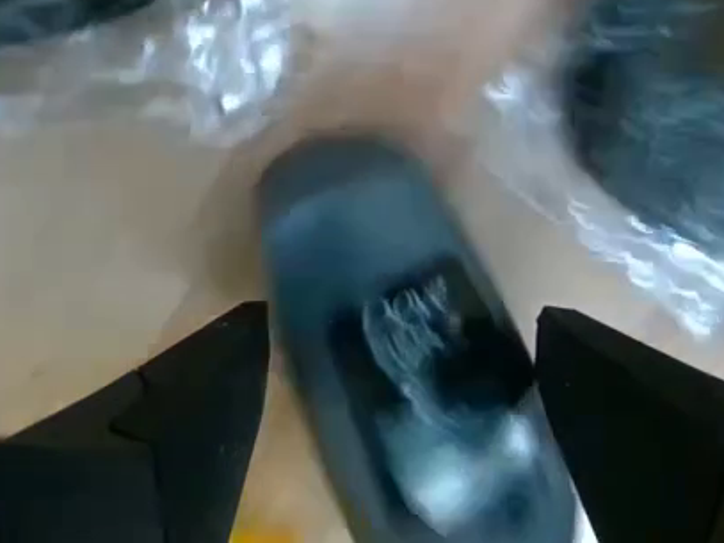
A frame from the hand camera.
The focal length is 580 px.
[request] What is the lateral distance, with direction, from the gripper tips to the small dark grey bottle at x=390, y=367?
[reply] 0.4 cm left.
